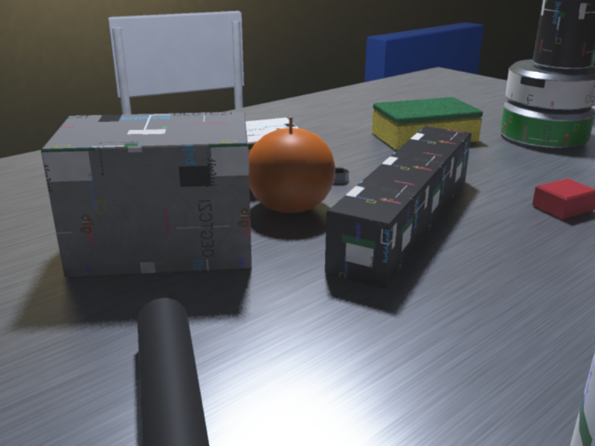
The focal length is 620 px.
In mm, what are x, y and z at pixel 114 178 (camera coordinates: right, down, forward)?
(-103, -25, 349)

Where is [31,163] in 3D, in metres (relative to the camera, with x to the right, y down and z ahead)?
(-0.239, -0.054, 0.554)

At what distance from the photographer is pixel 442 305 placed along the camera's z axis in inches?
13.66

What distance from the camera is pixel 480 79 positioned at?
868 millimetres

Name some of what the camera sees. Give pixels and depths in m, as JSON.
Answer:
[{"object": "box", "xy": [150, 193], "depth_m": 0.355}, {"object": "can", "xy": [547, 128], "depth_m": 0.580}]

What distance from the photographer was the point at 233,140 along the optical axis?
35.2cm

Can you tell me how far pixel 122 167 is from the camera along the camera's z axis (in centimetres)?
34.7

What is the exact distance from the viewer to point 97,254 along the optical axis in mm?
368

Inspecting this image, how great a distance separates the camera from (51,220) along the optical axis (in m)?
0.45

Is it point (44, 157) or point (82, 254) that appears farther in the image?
point (82, 254)

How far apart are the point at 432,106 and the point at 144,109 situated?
2.18 metres

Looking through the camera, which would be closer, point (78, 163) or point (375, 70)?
point (78, 163)

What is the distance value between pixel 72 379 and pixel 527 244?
29.6cm

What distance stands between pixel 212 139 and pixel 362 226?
0.10m

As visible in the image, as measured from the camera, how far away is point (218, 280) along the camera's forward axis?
0.37 metres

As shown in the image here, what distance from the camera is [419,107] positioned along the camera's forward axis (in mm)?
609

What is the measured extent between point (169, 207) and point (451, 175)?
217 mm

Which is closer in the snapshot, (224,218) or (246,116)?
(224,218)
